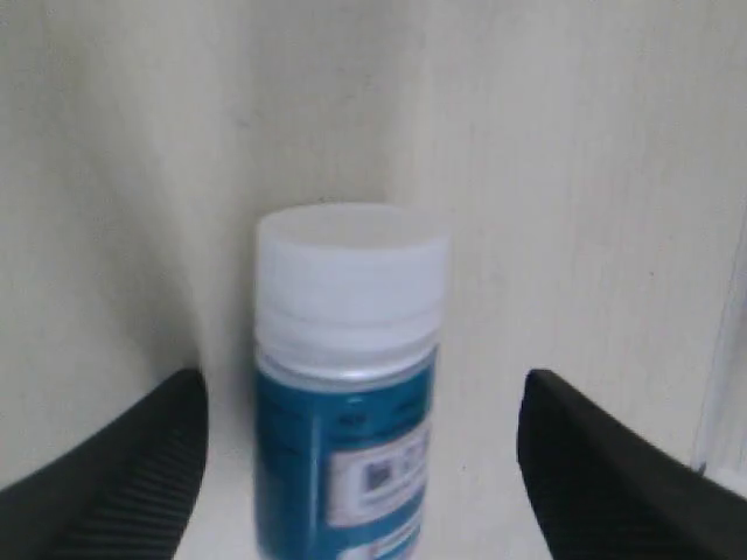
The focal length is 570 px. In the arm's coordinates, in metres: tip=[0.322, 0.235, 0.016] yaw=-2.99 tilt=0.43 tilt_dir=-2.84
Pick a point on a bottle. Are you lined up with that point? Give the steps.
Bottle: pixel (349, 373)
Spot straight below the gripper: (369, 407)
Offset right in the picture ≈ -0.012 m
Offset up in the picture ≈ 0.017 m
Picture right, in the arm's axes = (cos(yaw), sin(yaw)) = (cos(-2.99), sin(-2.99)) = (-0.989, -0.151)
Picture up, in the arm's axes = (-sin(yaw), cos(yaw)) = (0.151, -0.989)
Move = offset right * picture right + offset up * picture up = -0.012 * (-0.989, -0.151) + 0.017 * (0.151, -0.989) = (0.014, -0.015) m
New position = tip + move = (0.322, 0.235) + (0.014, -0.015) = (0.336, 0.220) m
Length of the move = sqrt(0.014^2 + (-0.015)^2) = 0.021 m
Lined up (within 0.02 m)? 0.021 >= 0.02, so no
